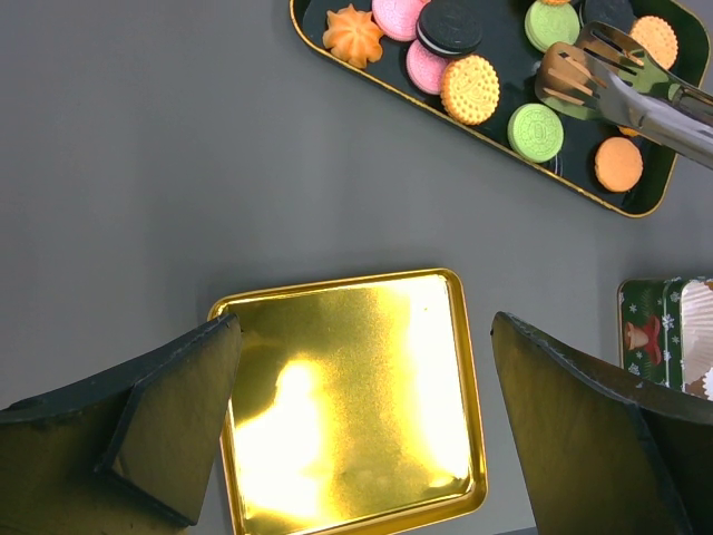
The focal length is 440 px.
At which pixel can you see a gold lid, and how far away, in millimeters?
(345,412), 301 millimeters

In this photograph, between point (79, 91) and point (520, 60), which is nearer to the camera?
point (79, 91)

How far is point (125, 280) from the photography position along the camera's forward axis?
273 mm

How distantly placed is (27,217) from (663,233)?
0.471m

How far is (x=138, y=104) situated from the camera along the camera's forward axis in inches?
10.91

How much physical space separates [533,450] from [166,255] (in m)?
0.245

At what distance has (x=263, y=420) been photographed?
28.9 cm

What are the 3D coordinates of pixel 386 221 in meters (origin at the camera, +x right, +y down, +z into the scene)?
(0.017, -0.033, 0.312)

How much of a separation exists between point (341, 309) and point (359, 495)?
13.1cm

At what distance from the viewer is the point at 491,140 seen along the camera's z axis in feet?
1.015

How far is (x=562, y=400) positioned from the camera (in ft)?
0.314

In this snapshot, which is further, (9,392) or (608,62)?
(608,62)

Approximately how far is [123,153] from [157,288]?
88mm

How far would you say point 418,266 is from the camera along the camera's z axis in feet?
1.038

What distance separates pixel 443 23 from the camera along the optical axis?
0.292 metres

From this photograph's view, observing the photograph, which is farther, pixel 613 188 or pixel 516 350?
pixel 613 188

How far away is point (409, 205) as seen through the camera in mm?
316

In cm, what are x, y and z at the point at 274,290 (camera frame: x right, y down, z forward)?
(-5.7, 1.4, 28.5)
